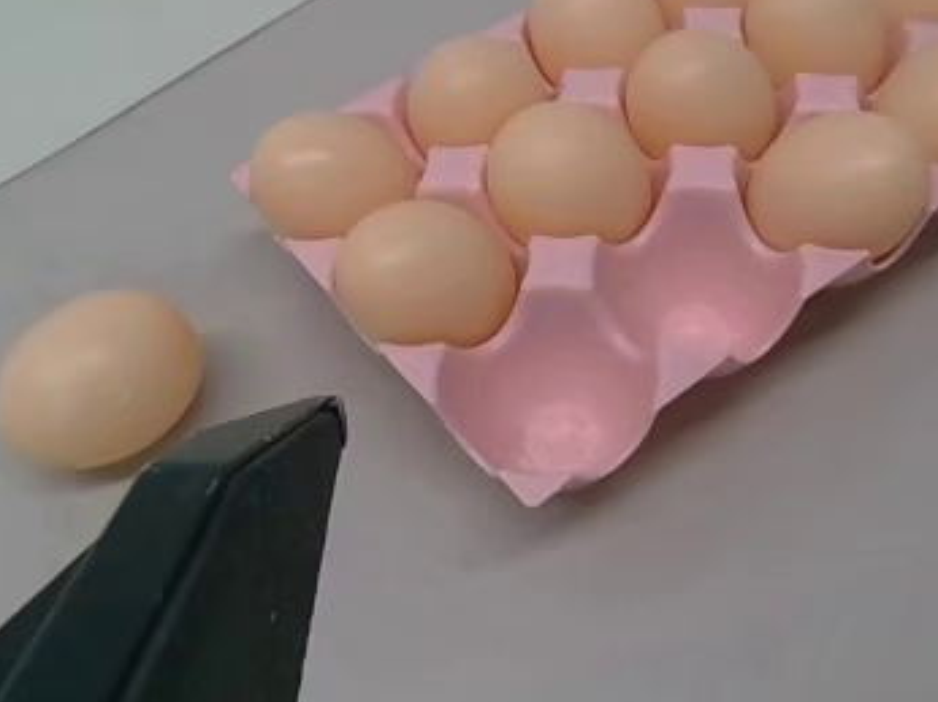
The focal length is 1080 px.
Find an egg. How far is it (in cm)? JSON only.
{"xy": [104, 369], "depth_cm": 23.4}
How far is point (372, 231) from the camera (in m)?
0.242
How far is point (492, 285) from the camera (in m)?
0.247
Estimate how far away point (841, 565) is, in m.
0.230
